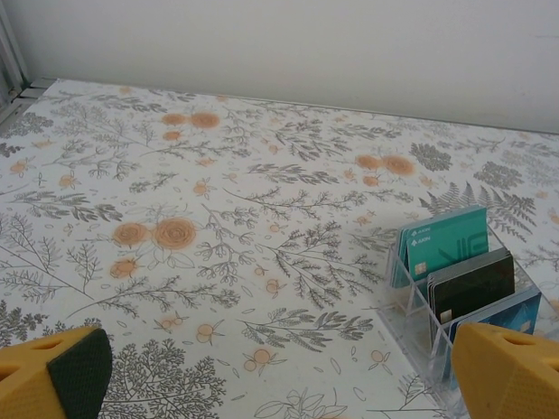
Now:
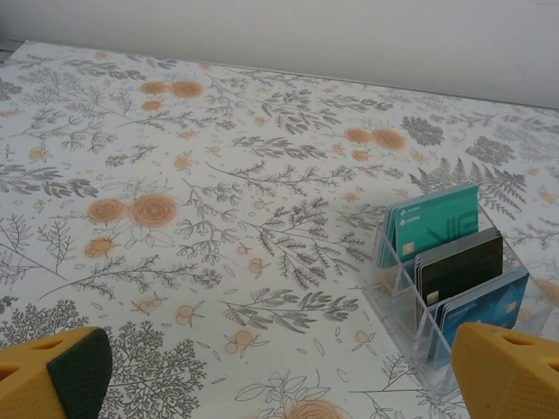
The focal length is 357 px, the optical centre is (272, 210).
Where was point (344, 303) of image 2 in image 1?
[359, 323]
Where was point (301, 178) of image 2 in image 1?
[314, 202]
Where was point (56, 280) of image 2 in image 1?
[83, 299]
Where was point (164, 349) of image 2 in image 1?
[186, 366]
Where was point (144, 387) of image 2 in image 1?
[167, 403]
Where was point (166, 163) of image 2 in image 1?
[186, 189]
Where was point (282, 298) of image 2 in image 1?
[298, 317]
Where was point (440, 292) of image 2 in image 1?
[453, 310]
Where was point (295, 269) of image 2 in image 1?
[311, 290]
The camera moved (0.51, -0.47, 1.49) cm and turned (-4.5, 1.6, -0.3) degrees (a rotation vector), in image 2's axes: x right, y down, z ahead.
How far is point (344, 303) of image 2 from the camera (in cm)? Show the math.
Same point in image 1: (359, 323)
Lens distortion: small
Without the rotation = (359, 323) rotated by (4.5, -1.6, 0.3) degrees = (346, 293)
Shift in y = 293 − 303 = -10 px
Pixels from centre = 293 − 210 = 83 px
Depth = (focal length × move down − pixels from centre × move ahead) / shift = (357 × (-0.47) − 83 × 1.49) / (-10) = (-167.79 − 123.67) / (-10) = -291.46 / (-10) = 29.1 cm
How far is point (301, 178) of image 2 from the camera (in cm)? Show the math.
Same point in image 1: (314, 202)
Lens distortion: small
Without the rotation = (314, 202) rotated by (4.5, -1.6, 0.3) degrees = (304, 174)
Shift in y = 174 − 178 = -4 px, too small to triangulate
Depth by eye ≈ 37.7 cm
